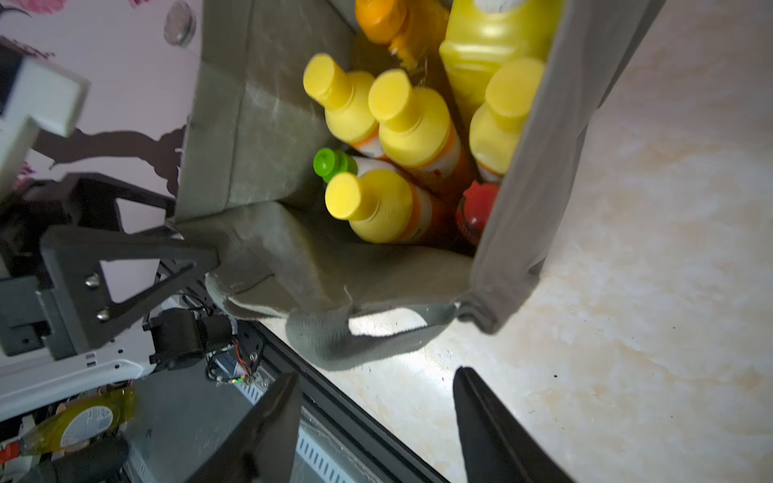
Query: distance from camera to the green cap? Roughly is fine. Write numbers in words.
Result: Eight inches
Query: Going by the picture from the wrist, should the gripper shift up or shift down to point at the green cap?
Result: Up
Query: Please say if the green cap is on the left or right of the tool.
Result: Left
